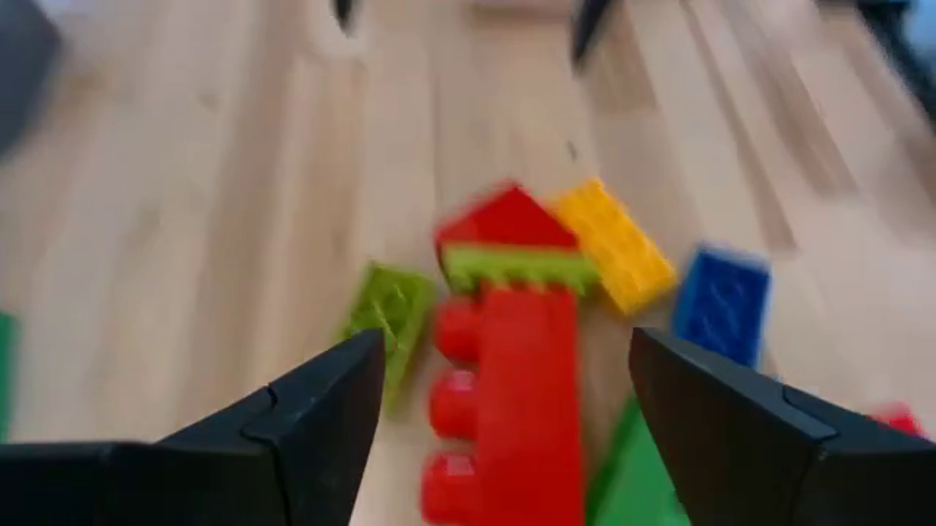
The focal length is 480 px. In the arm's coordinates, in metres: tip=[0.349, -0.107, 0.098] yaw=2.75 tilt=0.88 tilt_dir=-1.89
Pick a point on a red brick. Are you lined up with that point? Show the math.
Red brick: at (509, 383)
Where the gripper would land if it went straight down: (516, 422)
Gap right in the picture ≈ -0.002 m
Gap up in the picture ≈ 0.014 m
Picture right, in the arm's axes = (cos(yaw), sin(yaw)) = (cos(2.75), sin(2.75)) = (-0.924, 0.382)
Picture up, in the arm's axes = (-sin(yaw), cos(yaw)) = (-0.382, -0.924)
Move = gap right × picture right + gap up × picture up = -0.002 × (-0.924, 0.382) + 0.014 × (-0.382, -0.924) = (-0.004, -0.014) m
Goal = tip + move = (0.349, -0.107) + (-0.004, -0.014) = (0.345, -0.121) m
Distance to move = √((-0.004)² + (-0.014)²) = 0.015 m
Lined up (within 0.02 m)? 0.015 < 0.02, so yes
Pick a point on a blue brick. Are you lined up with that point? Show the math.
Blue brick: at (720, 301)
Where the gripper would land if it went straight down: (516, 422)
Gap right in the picture ≈ 0.089 m
Gap up in the picture ≈ 0.050 m
Picture right, in the arm's axes = (cos(yaw), sin(yaw)) = (cos(2.75), sin(2.75)) = (-0.924, 0.382)
Picture up, in the arm's axes = (-sin(yaw), cos(yaw)) = (-0.382, -0.924)
Move = gap right × picture right + gap up × picture up = 0.089 × (-0.924, 0.382) + 0.050 × (-0.382, -0.924) = (-0.101, -0.012) m
Goal = tip + move = (0.349, -0.107) + (-0.101, -0.012) = (0.248, -0.119) m
Distance to move = √((-0.101)² + (-0.012)²) = 0.102 m
Lined up (within 0.02 m)? 0.102 ≥ 0.02, so no
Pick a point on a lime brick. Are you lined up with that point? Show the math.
Lime brick: at (389, 306)
Where the gripper would land if it went straight down: (516, 422)
Gap right in the picture ≈ -0.054 m
Gap up in the picture ≈ 0.053 m
Picture right, in the arm's axes = (cos(yaw), sin(yaw)) = (cos(2.75), sin(2.75)) = (-0.924, 0.382)
Picture up, in the arm's axes = (-sin(yaw), cos(yaw)) = (-0.382, -0.924)
Move = gap right × picture right + gap up × picture up = -0.054 × (-0.924, 0.382) + 0.053 × (-0.382, -0.924) = (0.030, -0.070) m
Goal = tip + move = (0.349, -0.107) + (0.030, -0.070) = (0.379, -0.177) m
Distance to move = √(0.030² + (-0.070)²) = 0.076 m
Lined up (within 0.02 m)? 0.076 ≥ 0.02, so no
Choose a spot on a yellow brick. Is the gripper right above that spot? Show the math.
Yellow brick: at (617, 244)
Where the gripper would land if it went straight down: (516, 422)
Gap right in the picture ≈ 0.050 m
Gap up in the picture ≈ 0.079 m
Picture right, in the arm's axes = (cos(yaw), sin(yaw)) = (cos(2.75), sin(2.75)) = (-0.924, 0.382)
Picture up, in the arm's axes = (-sin(yaw), cos(yaw)) = (-0.382, -0.924)
Move = gap right × picture right + gap up × picture up = 0.050 × (-0.924, 0.382) + 0.079 × (-0.382, -0.924) = (-0.076, -0.054) m
Goal = tip + move = (0.349, -0.107) + (-0.076, -0.054) = (0.273, -0.161) m
Distance to move = √((-0.076)² + (-0.054)²) = 0.093 m
Lined up (within 0.02 m)? 0.093 ≥ 0.02, so no
